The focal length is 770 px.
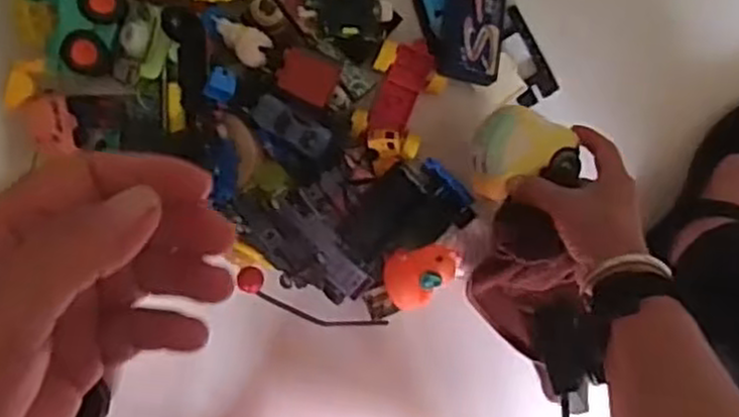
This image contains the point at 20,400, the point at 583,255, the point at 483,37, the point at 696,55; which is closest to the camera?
the point at 20,400

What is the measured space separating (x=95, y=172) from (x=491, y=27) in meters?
0.475

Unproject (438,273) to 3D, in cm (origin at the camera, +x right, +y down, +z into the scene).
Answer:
(5.8, 5.4, 64.6)

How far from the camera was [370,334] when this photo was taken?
71.1 centimetres

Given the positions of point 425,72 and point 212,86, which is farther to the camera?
point 425,72

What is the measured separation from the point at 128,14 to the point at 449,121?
11.43 inches

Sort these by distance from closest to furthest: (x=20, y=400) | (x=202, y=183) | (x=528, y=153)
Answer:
(x=20, y=400) < (x=202, y=183) < (x=528, y=153)

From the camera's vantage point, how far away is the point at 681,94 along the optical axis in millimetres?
728

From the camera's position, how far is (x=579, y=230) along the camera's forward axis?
1.713 feet

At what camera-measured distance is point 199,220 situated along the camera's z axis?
0.254 metres

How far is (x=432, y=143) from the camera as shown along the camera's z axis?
69.7cm

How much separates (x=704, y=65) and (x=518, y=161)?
0.281m

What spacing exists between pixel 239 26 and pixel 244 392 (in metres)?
0.329

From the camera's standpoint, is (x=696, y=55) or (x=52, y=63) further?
(x=696, y=55)

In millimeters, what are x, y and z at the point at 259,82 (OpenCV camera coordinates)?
(-88, -101, 612)

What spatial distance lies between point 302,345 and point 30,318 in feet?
1.714

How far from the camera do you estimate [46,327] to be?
0.671ft

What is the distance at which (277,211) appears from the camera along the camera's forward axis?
61.7cm

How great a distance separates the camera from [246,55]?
1.999ft

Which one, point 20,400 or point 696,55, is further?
point 696,55

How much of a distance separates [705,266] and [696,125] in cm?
16.8

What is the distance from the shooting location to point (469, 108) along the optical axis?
2.239 feet

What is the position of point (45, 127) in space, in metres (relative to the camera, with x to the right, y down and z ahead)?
(-0.263, -0.066, 0.628)
